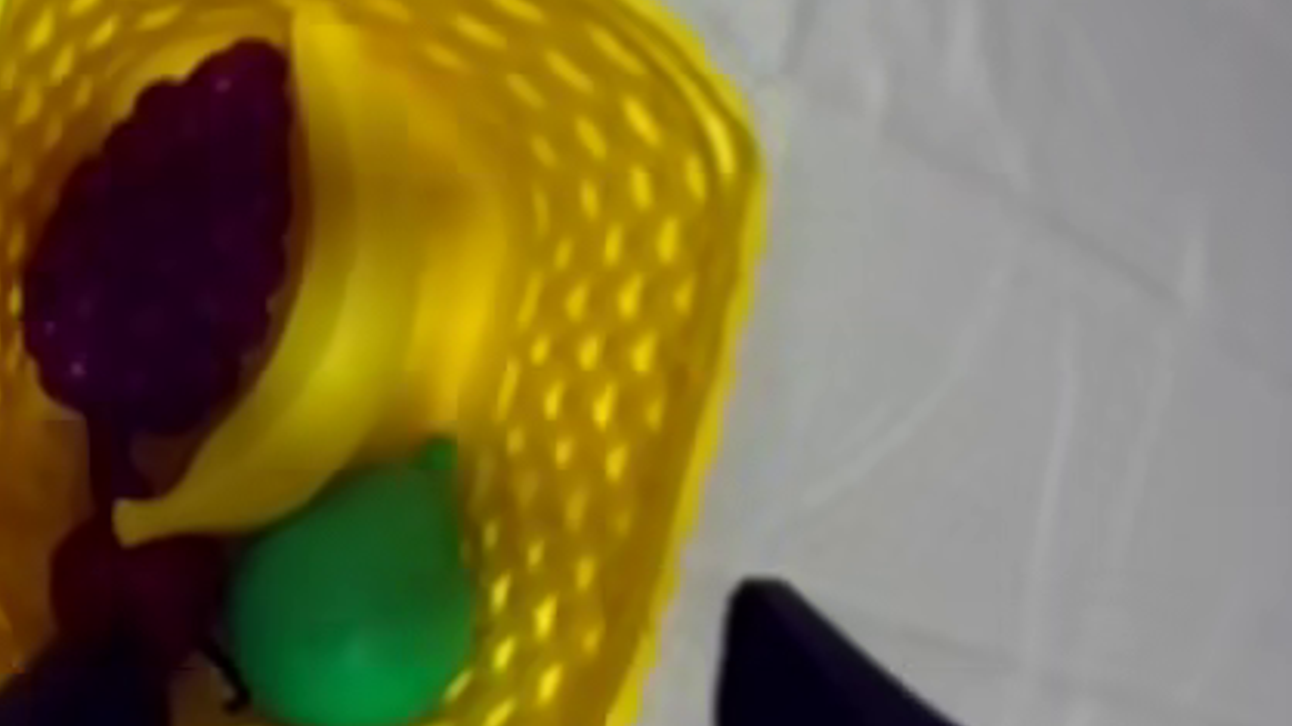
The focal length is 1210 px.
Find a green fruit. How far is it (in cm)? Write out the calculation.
Pixel: (353, 582)
Edge pixels: (229, 611), (468, 578)
Size in pixels = √((468 − 229)² + (611 − 578)²) = 241 px
Actual size ≈ 6.1 cm
Distance = focal length × actual size ÷ size in pixels = 1210 × 6.1 ÷ 241 = 30.6 cm
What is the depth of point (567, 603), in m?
0.30
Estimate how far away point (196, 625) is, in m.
0.29
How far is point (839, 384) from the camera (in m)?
0.40
